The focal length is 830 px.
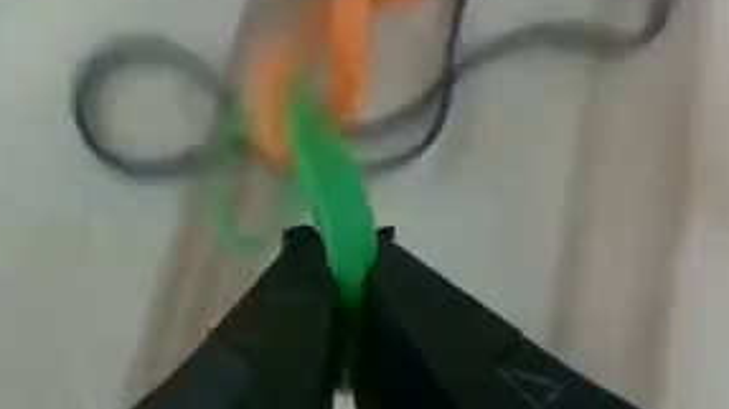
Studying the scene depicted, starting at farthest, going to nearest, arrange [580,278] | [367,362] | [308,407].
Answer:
1. [580,278]
2. [367,362]
3. [308,407]

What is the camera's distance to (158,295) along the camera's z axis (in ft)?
0.48

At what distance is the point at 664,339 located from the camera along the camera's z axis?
0.554ft

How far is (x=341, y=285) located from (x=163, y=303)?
0.06 m

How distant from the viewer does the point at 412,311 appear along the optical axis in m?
0.08

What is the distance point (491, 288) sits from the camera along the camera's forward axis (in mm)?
162

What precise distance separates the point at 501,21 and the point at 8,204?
0.10 m

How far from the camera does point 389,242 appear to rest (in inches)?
4.13

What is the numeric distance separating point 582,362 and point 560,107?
1.94 inches

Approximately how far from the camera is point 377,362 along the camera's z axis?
8.8cm

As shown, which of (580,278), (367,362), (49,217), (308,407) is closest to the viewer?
(308,407)

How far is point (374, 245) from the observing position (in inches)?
3.99

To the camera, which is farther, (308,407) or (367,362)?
(367,362)

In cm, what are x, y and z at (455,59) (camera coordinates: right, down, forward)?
(1.8, -2.9, 16.6)

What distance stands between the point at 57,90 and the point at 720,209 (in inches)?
5.24

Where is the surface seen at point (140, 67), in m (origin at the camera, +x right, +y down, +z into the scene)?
(-0.042, -0.026, 0.150)

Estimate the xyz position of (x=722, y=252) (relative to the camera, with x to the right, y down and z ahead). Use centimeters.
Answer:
(7.1, 0.9, 17.5)

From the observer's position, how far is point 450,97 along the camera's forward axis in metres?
0.17

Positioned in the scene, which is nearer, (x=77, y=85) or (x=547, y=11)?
(x=77, y=85)

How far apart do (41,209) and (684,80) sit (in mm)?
132

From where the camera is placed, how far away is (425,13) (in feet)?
0.54

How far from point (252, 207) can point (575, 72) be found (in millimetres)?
72

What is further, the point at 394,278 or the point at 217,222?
the point at 217,222
